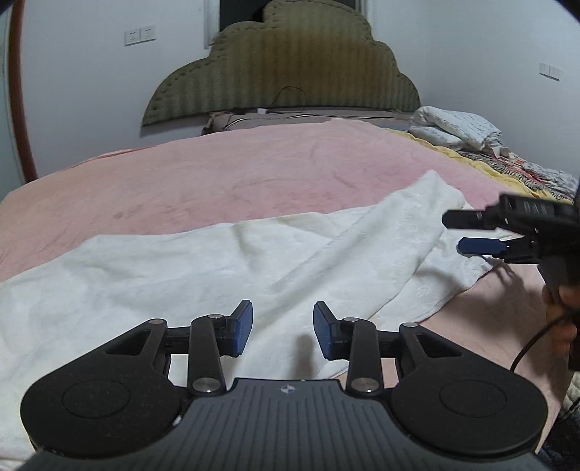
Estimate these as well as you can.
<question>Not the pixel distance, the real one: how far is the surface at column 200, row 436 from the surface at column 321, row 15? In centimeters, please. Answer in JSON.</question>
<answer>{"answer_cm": 198.1}</answer>
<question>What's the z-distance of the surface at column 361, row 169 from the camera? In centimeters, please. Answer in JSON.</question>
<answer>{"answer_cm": 49.7}</answer>
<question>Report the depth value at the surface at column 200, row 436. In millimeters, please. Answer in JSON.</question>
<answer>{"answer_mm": 43}</answer>
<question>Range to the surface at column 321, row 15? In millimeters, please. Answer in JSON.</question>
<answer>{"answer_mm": 1276}</answer>
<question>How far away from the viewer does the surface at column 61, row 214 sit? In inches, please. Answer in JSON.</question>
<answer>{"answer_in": 13.6}</answer>
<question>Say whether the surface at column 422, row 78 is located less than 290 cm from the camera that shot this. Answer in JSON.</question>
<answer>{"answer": true}</answer>
